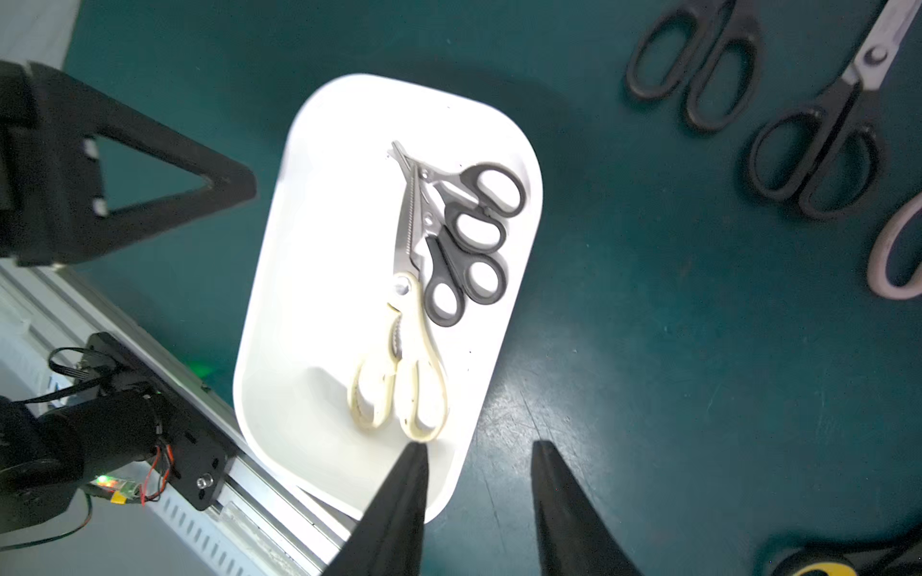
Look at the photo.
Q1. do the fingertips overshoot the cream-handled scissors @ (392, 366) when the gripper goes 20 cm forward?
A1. Yes.

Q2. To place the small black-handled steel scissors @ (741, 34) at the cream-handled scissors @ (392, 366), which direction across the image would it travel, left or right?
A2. Left.

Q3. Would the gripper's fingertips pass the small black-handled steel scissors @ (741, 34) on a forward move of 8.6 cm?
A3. No.

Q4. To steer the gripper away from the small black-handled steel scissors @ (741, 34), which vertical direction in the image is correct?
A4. Down.

